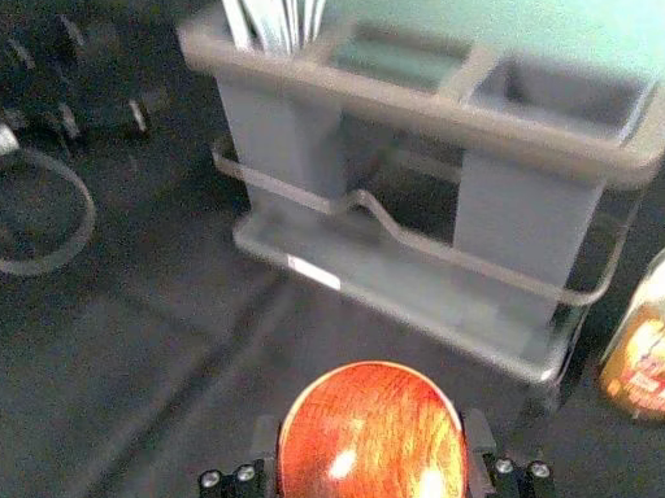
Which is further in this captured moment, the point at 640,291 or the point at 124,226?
the point at 124,226

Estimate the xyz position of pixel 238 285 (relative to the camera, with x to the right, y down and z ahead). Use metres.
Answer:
(-0.067, 0.026, 0.364)

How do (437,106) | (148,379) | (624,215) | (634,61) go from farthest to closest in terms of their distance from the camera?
(634,61), (624,215), (148,379), (437,106)

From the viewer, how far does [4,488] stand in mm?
281

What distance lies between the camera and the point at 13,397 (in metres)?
0.317

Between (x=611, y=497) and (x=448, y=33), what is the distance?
0.714 m

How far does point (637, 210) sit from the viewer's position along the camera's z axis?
38.6 cm

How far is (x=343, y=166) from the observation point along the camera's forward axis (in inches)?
13.48

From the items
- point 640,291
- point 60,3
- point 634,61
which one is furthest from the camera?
point 60,3

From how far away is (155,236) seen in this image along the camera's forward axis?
0.403m

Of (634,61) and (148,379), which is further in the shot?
(634,61)

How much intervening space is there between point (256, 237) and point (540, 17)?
57.4 cm

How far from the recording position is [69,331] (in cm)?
34.8

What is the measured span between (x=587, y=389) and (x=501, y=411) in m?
0.052

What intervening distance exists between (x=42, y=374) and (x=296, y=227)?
197 millimetres

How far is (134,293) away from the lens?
0.366m

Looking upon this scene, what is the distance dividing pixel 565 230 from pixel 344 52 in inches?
5.38

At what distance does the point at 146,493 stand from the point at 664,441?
0.914ft

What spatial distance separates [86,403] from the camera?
311mm

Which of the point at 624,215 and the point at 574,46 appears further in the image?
the point at 574,46

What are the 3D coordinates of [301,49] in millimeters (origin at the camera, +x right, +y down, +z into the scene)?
(-15, -98, 250)

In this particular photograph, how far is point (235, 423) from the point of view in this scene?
0.297m

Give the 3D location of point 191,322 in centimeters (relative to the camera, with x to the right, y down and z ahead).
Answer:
(-9.5, 4.9, 34.6)
